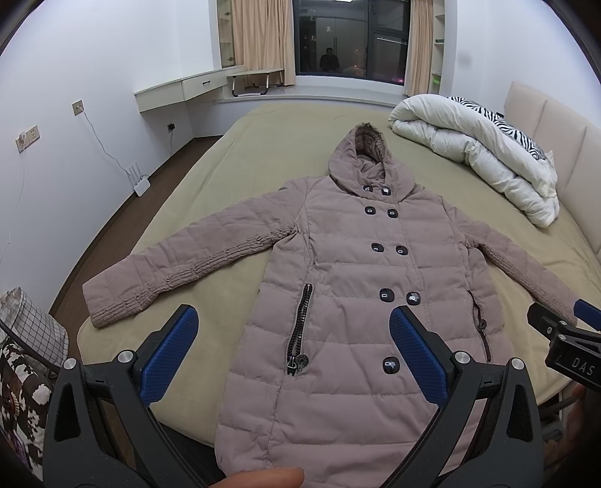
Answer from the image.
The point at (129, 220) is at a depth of 60.1 inches.
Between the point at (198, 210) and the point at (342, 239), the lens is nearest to the point at (342, 239).
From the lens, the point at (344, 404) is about 10.9 inches away.
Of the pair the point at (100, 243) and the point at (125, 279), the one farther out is the point at (100, 243).
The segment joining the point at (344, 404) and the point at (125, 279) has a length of 19.6 inches.
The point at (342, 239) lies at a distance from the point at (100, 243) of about 71.5 inches.
